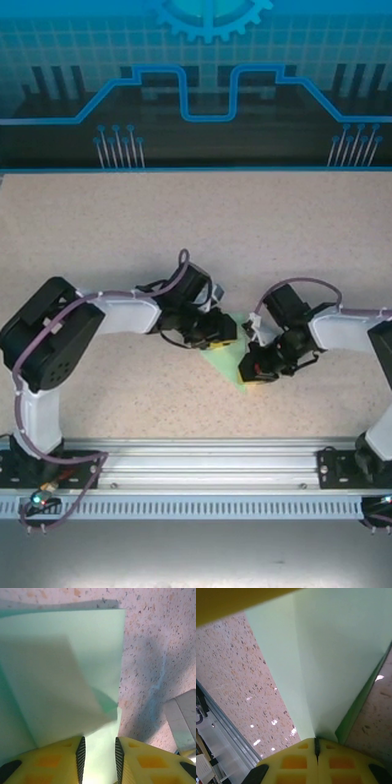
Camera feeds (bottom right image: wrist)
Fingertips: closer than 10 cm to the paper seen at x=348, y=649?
Yes.
